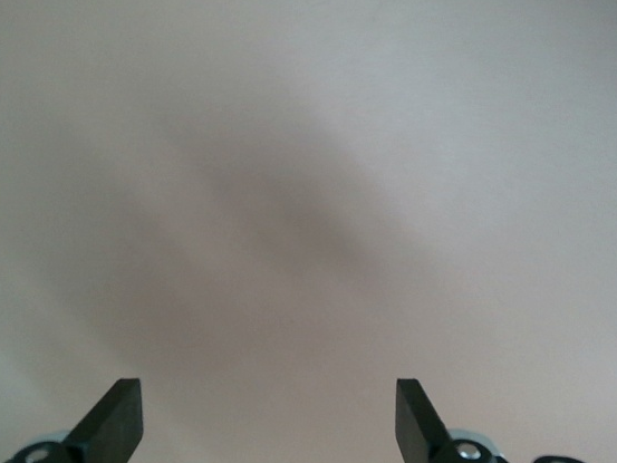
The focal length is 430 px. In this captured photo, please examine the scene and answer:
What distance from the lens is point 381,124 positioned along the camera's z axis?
1.046 feet

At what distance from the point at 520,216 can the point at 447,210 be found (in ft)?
0.176

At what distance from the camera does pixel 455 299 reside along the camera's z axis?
1.133ft

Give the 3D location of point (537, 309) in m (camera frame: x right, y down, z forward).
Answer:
(0.180, 0.061, 0.344)

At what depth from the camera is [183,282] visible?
347mm

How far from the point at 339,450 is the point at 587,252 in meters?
0.258

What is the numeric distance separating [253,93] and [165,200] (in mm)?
106

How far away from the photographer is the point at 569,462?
0.328 feet

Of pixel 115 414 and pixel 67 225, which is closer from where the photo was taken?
pixel 115 414

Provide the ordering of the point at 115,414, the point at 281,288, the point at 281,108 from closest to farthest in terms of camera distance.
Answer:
the point at 115,414
the point at 281,108
the point at 281,288

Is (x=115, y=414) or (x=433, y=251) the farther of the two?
(x=433, y=251)

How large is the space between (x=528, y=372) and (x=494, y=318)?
5.6 centimetres

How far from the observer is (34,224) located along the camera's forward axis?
0.336 meters

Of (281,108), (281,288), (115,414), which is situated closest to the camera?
(115,414)

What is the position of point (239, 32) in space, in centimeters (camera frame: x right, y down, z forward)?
(-4.9, -14.1, 30.2)

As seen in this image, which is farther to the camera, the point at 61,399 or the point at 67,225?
the point at 61,399

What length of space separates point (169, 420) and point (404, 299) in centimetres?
22.9

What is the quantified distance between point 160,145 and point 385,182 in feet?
0.564

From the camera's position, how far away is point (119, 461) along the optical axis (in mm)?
133

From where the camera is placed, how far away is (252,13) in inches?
11.80

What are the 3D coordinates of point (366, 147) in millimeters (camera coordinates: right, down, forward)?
(43, -63, 323)

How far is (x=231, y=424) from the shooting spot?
37.6cm

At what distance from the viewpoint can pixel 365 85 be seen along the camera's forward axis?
312 mm
